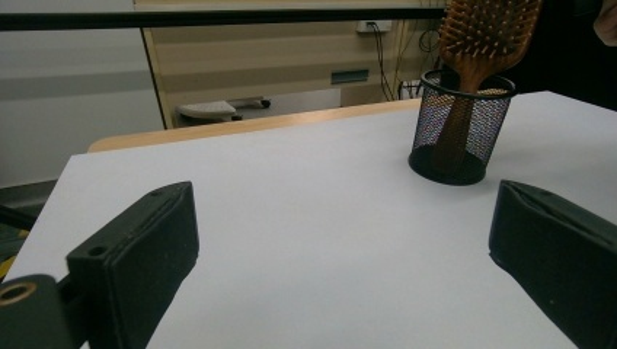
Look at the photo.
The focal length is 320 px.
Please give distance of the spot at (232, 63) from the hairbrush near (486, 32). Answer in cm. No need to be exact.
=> 122 cm.
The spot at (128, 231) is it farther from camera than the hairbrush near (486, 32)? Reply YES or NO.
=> NO.
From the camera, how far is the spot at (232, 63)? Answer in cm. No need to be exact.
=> 136 cm.
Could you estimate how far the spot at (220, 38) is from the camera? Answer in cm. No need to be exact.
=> 129 cm.
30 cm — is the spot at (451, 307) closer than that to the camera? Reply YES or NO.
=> YES.
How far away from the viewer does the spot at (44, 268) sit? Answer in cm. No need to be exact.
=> 23 cm.
